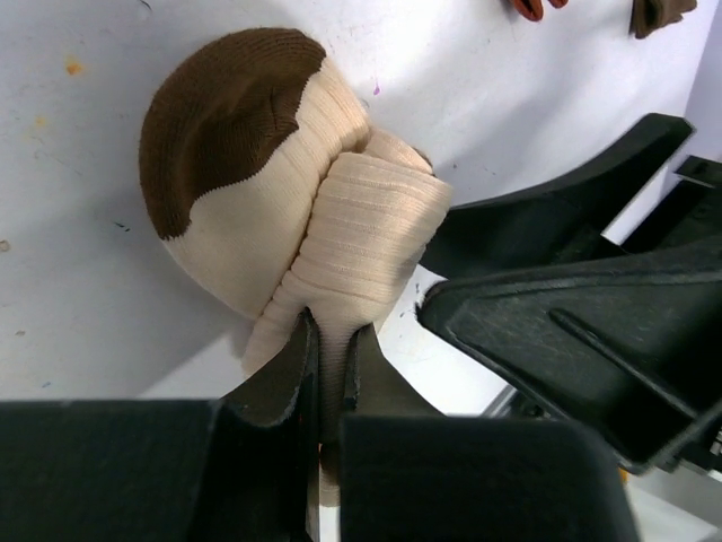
[request] Guess how far the ribbed cream sock at (x=337, y=225) is from the lens. Give it in inches.
[reply] I'd say 5.2 in.
[request] Work out how far the white counter at (x=68, y=305) is from the camera's viewpoint. Give it in inches.
[reply] Maybe 4.5 in.
[request] what depth is point (x=340, y=146) at
Give it in inches.
[reply] The depth is 5.5 in.
[request] Range to point (x=53, y=172)? Give it in inches.
[reply] Estimated at 4.0 in.
[request] Distance from camera: which is greater, point (x=244, y=296) or point (x=93, y=204)?
[reply] Probably point (x=244, y=296).
[request] How far into the scene is point (x=544, y=337), counting from the camera? Give it in inches.
[reply] It's 4.8 in away.
